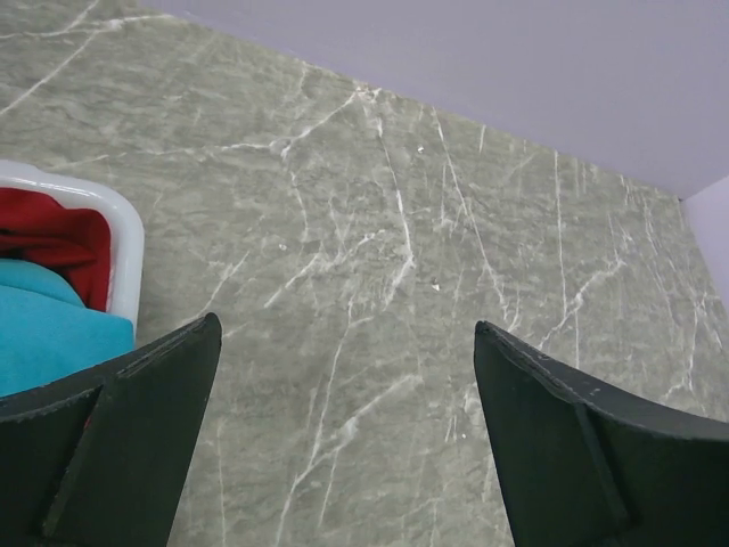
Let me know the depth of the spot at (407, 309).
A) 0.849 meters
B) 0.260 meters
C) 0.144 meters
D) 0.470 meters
D
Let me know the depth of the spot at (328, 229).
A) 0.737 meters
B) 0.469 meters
B
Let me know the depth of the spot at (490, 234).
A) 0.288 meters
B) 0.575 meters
B
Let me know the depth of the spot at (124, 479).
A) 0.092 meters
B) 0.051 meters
A
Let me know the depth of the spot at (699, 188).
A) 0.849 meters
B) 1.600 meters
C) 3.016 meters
A
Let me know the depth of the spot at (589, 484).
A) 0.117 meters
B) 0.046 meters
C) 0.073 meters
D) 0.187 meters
C
